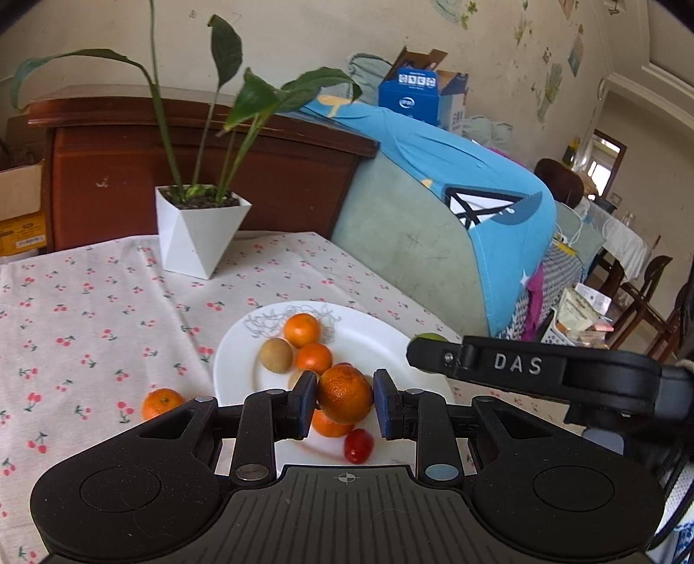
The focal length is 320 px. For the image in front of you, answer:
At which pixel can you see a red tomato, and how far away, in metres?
[359,445], 0.195 metres

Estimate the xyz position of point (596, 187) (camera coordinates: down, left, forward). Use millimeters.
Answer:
(-866, -1903, 1835)

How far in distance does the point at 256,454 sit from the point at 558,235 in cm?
184.6

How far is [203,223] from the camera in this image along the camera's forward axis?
0.287 metres

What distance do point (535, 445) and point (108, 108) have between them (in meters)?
0.379

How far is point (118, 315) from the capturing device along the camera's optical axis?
0.235 m

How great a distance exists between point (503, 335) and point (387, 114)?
1.338ft

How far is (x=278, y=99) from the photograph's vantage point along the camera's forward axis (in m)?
0.155

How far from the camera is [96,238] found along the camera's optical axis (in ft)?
0.948

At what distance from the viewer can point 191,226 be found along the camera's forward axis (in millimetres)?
278

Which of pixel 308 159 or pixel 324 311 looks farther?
pixel 308 159

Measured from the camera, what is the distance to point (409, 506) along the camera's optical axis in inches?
1.98

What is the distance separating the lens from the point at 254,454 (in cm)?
6.7

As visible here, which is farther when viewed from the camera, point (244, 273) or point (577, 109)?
point (577, 109)

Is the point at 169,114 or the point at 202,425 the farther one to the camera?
the point at 169,114

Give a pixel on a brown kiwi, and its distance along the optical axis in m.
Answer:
(276, 355), 0.239 m

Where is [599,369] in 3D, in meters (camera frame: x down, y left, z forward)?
(0.023, -0.084, 0.083)

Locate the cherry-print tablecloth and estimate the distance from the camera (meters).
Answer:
[87,313], 0.219 meters

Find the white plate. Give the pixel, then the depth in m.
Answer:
(378, 334), 0.325 m

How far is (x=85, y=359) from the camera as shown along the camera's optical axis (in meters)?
0.184

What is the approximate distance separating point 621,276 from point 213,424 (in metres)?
2.958

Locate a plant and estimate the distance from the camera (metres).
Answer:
(202, 234), 0.294 metres
